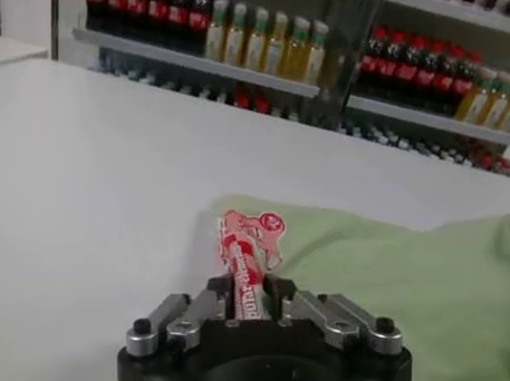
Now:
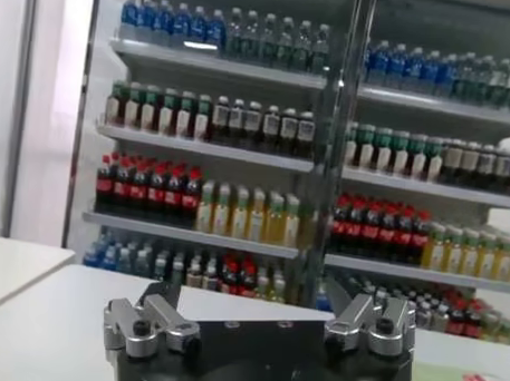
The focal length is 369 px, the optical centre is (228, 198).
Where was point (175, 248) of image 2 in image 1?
[182, 81]
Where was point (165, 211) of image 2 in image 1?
[169, 31]
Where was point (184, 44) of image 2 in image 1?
out of view
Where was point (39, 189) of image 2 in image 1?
[28, 8]
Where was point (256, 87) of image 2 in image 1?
out of view
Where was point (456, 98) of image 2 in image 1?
out of view
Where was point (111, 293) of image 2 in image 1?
[82, 89]
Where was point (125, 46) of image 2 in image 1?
out of view
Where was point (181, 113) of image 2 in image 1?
out of view
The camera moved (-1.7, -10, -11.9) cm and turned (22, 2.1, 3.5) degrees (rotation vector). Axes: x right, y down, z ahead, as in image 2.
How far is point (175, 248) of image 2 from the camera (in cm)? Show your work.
In image 1: (182, 81)
Lens distortion: small
With the camera's turn undone = (182, 81) rotated by (-22, -2.1, -3.5) degrees = (168, 229)
Parallax in y = 229 - 248 = -19 px
Pixels from centre = 229 - 198 = 31 px
Depth = (focal length × move down - pixels from centre × move ahead) / parallax = (369 × (-10) - 31 × (-11.9)) / (-19) = (-3690 - (-368.9)) / (-19) = -3321.1 / (-19) = 174.8 cm
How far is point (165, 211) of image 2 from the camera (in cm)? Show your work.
In image 1: (169, 31)
Lens distortion: small
With the camera's turn undone = (169, 31) rotated by (-22, -2.1, -3.5) degrees = (156, 186)
Parallax in y = 186 - 211 = -25 px
Pixels from centre = 186 - 198 = -12 px
Depth = (focal length × move down - pixels from centre × move ahead) / parallax = (369 × (-10) - (-12) × (-11.9)) / (-25) = (-3690 - 142.8) / (-25) = -3832.8 / (-25) = 153.3 cm
